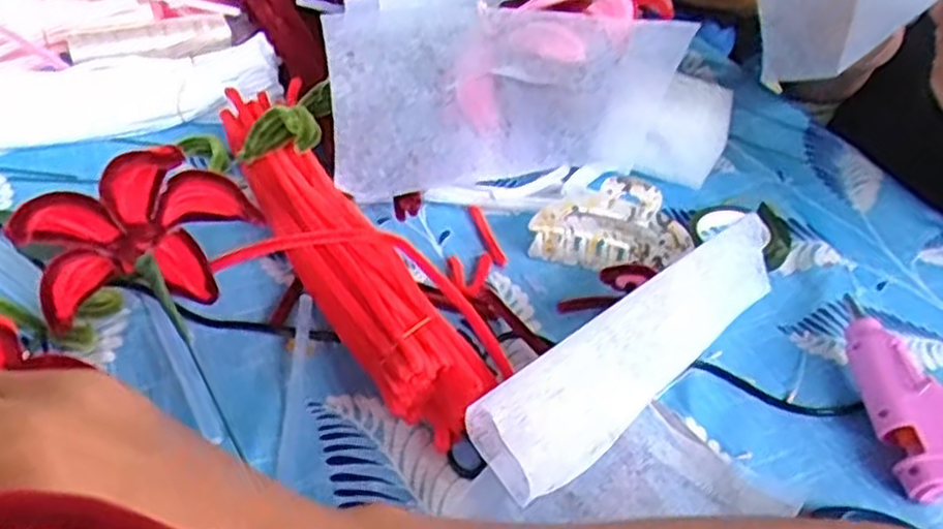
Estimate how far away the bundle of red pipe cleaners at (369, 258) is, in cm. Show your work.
Endpoints: (225, 88), (509, 377)
Physical size ≈ 24.2 cm
Size in pixels = √((509 − 225)² + (377 − 88)²) = 405 px
Focal length ≈ 810 px
Depth = focal length × physical size / size in pixels = 810 × 24.2 / 405 = 48.4 cm
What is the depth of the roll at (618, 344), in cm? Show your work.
Endpoints: (471, 443), (769, 232)
Physical size ≈ 19.0 cm
Size in pixels = √((769 − 471)² + (443 − 232)²) = 365 px
Depth = focal length × physical size / size in pixels = 810 × 19.0 / 365 = 42.2 cm
